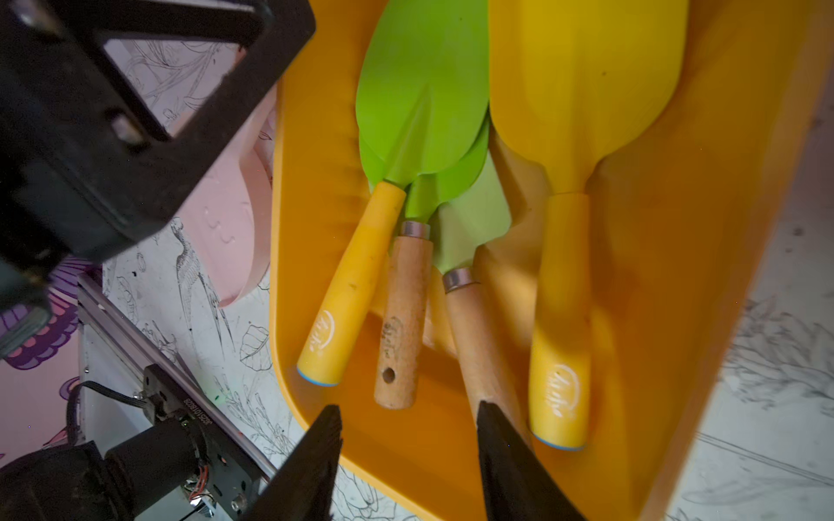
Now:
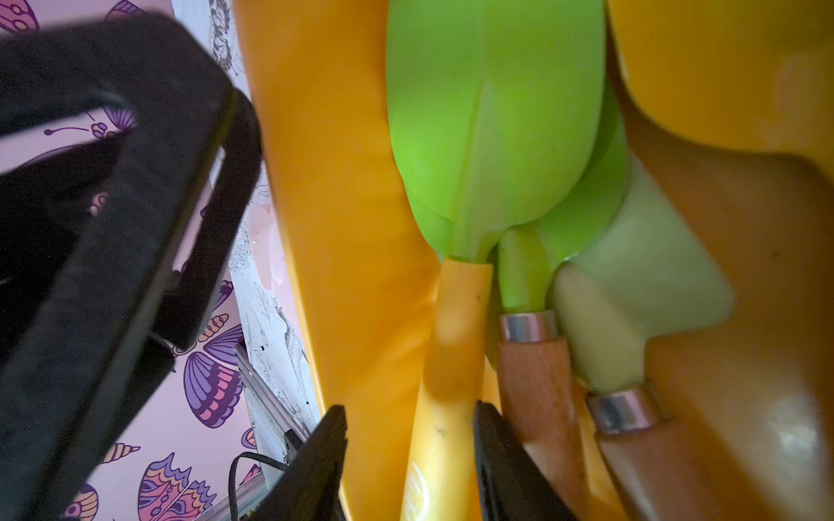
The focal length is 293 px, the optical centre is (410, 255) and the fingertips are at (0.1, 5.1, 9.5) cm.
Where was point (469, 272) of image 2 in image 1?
[393, 192]
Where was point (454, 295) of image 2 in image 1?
[382, 202]
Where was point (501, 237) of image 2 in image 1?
[414, 178]
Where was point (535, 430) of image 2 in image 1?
[408, 283]
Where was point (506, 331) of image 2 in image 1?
[403, 229]
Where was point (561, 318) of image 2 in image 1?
[434, 232]
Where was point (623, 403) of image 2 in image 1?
[460, 273]
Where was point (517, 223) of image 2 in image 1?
[425, 172]
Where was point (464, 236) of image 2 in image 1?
[395, 171]
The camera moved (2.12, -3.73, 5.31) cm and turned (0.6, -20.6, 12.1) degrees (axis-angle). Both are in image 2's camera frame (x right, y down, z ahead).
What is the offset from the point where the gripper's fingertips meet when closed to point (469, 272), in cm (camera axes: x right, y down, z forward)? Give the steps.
Same point in image 1: (393, 192)
Lens distortion: small
Corrected for the turn = (393, 192) rotated by (-0.6, 20.6, -12.1) degrees = (487, 187)
Shift in y = 187 − 272 = -85 px
Pixels from centre = 187 − 255 = -68 px
Depth = (focal length × move down − pixels from centre × move ahead) ÷ shift = (293 × (-3.73) − (-68) × 5.31) ÷ (-85) = (-1092.89 − (-361.08)) ÷ (-85) = -731.81 ÷ (-85) = 8.6 cm
Right of the camera = (x − centre x) × depth ÷ focal length = (469 − 410) × 8.6 ÷ 293 = 1.7 cm
Down from the camera = (y − centre y) × depth ÷ focal length = (272 − 255) × 8.6 ÷ 293 = 0.5 cm
From the fingertips = (right, down, depth) − fingertips = (1.7, 0.5, 8.6) − (0.1, 5.1, 9.5) = (1.6, -4.6, -0.9) cm
Between the fingers? no
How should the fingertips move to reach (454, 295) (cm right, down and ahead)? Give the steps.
Same point in image 1: (382, 202)
Lens distortion: small, but non-square pixels can throw off triangulation
Estimated depth ≈ 8.9 cm
Right of the camera = (x − centre x) × depth ÷ focal length = (454 − 410) × 8.9 ÷ 293 = 1.3 cm
Down from the camera = (y − centre y) × depth ÷ focal length = (295 − 255) × 8.9 ÷ 293 = 1.2 cm
From the fingertips = (right, down, depth) − fingertips = (1.3, 1.2, 8.9) − (0.1, 5.1, 9.5) = (1.2, -3.9, -0.6) cm
Between the fingers? no
